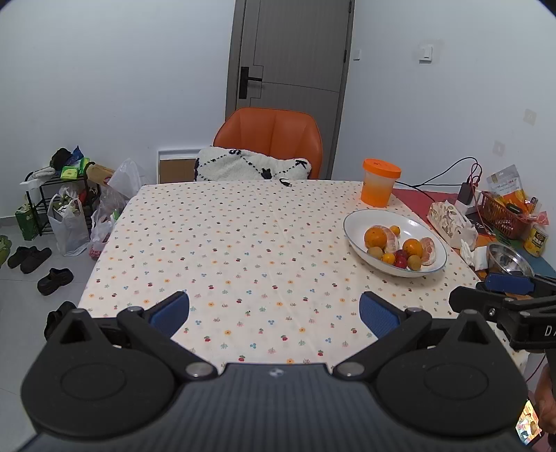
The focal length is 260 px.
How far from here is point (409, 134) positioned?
1.181 metres

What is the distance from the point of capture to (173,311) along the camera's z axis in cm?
11.6

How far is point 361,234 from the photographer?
0.480 m

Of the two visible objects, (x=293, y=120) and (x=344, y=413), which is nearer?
(x=344, y=413)

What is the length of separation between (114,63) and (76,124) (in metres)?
0.515

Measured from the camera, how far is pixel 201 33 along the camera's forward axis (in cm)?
128.5

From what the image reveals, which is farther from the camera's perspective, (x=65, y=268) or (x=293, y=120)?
(x=65, y=268)

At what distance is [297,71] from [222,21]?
65.3 centimetres

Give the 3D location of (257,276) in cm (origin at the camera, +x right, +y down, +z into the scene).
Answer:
(-2.7, 6.3, 37.3)

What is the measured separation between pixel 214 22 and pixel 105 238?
5.206 ft

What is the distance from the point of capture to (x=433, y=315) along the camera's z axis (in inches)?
12.71

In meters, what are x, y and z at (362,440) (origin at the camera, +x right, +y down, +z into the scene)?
(0.017, 0.040, 0.036)

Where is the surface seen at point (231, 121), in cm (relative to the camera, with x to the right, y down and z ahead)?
(-19.9, -49.0, 105.8)

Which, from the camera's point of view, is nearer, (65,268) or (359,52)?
(65,268)

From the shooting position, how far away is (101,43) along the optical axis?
1.085 m

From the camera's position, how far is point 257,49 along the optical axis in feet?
4.713

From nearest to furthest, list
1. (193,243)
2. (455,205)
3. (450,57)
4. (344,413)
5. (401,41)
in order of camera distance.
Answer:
(344,413), (193,243), (455,205), (450,57), (401,41)

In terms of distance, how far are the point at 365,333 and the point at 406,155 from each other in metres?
1.234

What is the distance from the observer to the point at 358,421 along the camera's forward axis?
0.134 ft

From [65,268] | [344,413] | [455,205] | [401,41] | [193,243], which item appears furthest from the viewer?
[65,268]

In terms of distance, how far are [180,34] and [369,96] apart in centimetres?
133.0

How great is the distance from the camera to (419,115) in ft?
3.543

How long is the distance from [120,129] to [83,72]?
1.817ft
